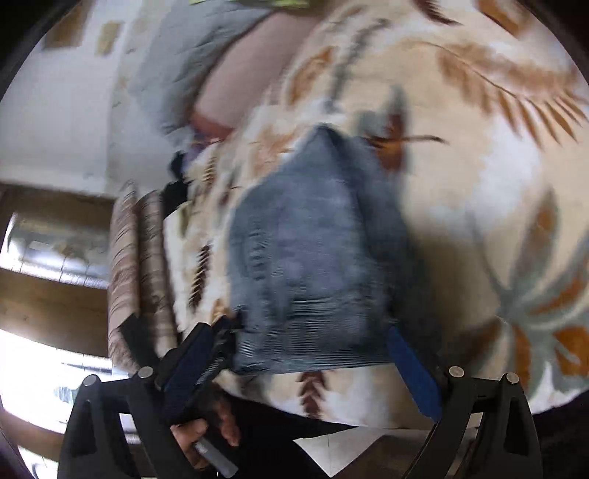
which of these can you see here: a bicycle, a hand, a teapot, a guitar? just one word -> hand
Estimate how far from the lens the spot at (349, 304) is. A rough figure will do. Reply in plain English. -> Estimated at 15 centimeters.
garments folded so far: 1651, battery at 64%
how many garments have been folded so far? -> 1651 garments have been folded so far.
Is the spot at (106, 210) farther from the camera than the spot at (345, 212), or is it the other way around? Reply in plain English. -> I'd go with the spot at (106, 210).
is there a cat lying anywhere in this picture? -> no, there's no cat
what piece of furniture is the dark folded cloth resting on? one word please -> bed
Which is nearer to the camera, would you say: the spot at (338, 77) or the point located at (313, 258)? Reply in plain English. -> The point located at (313, 258), it seems.
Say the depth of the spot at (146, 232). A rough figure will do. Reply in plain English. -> Approximately 68 centimeters.
